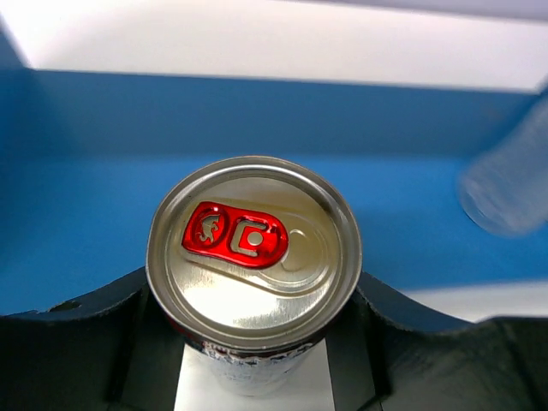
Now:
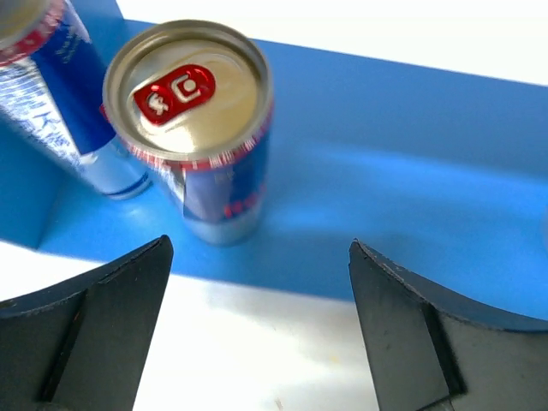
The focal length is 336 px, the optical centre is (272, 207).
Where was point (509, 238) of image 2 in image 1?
[431, 211]
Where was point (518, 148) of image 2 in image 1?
[418, 138]
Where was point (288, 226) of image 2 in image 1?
hidden
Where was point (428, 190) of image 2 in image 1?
[354, 183]
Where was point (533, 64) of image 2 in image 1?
[410, 74]
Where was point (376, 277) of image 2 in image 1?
on the gripper
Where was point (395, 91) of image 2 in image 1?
[305, 105]
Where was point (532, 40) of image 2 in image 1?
[405, 57]
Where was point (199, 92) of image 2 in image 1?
moved
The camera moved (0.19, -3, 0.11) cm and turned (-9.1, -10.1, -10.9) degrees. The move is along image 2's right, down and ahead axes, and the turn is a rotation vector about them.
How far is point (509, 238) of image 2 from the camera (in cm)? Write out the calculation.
Match in image 1: (431, 211)
Lens distortion: small
Without the rotation = (431, 211) rotated by (9.1, 10.1, 10.9) degrees = (513, 195)
Disparity in y = 195 - 238 = -43 px
Pixels from centre = 195 - 207 = -12 px
Depth = (focal length * move down - pixels from centre * move ahead) / disparity = (336 * (-3) - (-12) * 0.11) / (-43) = (-1008 - (-1.32)) / (-43) = -1006.68 / (-43) = 23.4 cm
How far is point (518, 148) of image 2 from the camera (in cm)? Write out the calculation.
Match in image 1: (418, 138)
Lens distortion: small
Without the rotation = (418, 138) rotated by (9.1, 10.1, 10.9) degrees = (521, 110)
Disparity in y = 110 - 148 = -38 px
Pixels from centre = 110 - 207 = -97 px
Depth = (focal length * move down - pixels from centre * move ahead) / disparity = (336 * (-3) - (-97) * 0.11) / (-38) = (-1008 - (-10.67)) / (-38) = -997.33 / (-38) = 26.2 cm
